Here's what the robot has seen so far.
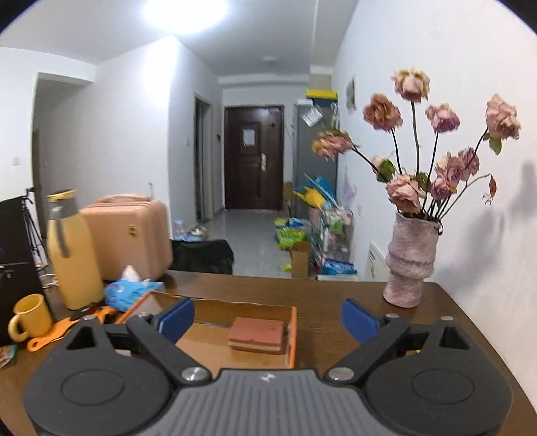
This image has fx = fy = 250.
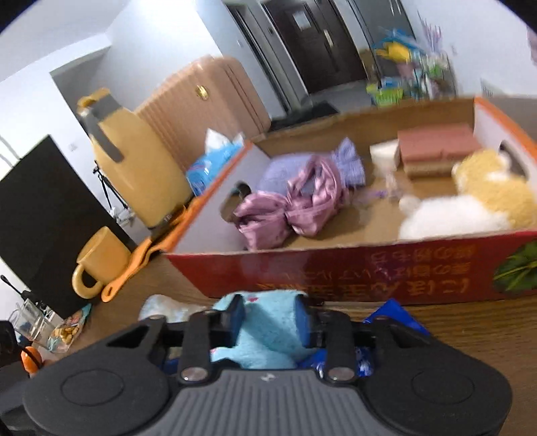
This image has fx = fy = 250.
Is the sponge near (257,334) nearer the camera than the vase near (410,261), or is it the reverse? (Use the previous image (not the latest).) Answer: sponge
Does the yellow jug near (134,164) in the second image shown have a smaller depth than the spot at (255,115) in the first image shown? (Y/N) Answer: Y
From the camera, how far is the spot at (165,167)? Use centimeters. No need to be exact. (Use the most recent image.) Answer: 45
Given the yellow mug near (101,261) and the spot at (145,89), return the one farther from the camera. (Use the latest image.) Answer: spot at (145,89)
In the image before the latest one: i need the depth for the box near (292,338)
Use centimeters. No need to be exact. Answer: 40
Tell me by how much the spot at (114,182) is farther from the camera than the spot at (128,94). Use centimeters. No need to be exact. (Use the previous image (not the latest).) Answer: 38
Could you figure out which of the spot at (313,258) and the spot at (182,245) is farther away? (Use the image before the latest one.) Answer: spot at (313,258)
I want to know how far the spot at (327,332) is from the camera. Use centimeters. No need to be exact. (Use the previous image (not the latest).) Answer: 51
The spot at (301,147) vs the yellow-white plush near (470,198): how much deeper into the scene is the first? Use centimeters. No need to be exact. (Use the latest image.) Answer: 20
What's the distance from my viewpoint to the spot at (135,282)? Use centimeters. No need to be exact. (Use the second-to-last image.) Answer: 55
